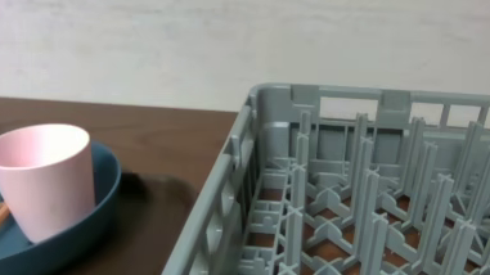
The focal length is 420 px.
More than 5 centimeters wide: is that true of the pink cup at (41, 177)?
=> yes
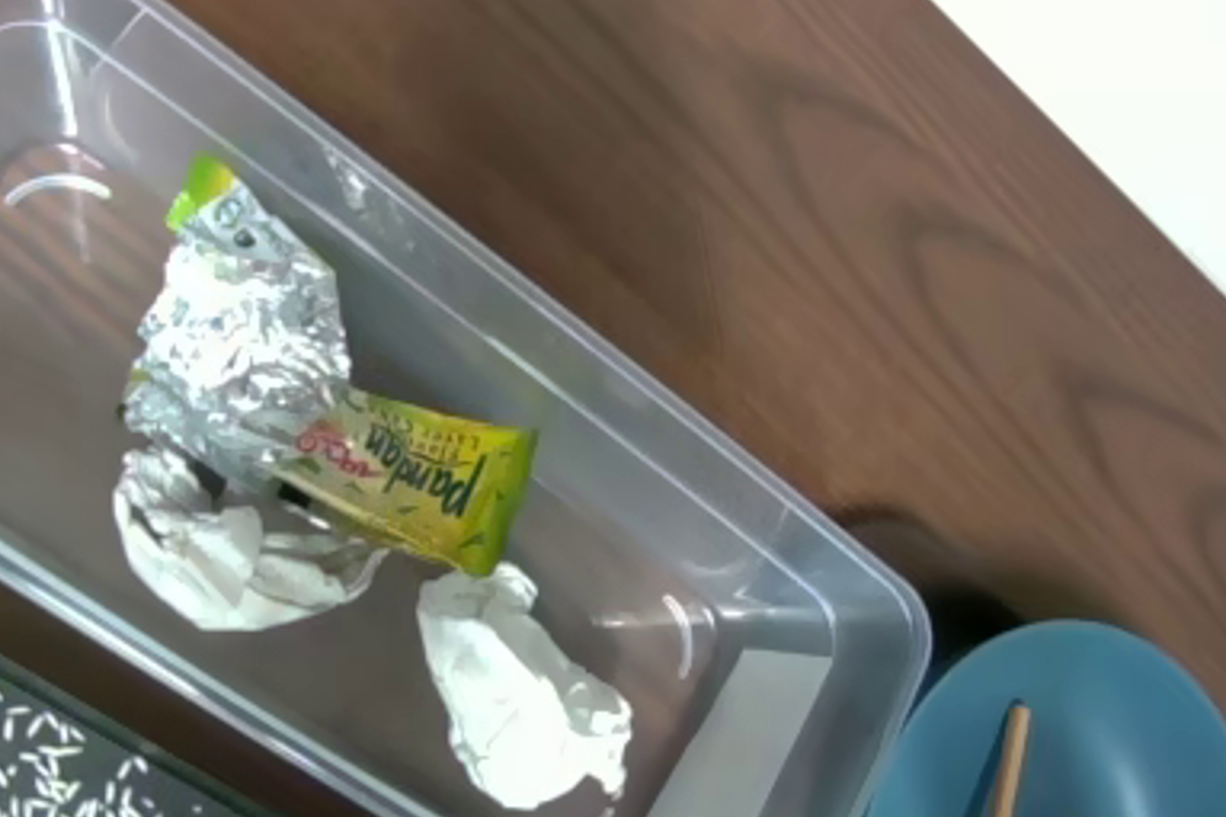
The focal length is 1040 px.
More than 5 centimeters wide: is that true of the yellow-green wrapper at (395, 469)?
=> yes
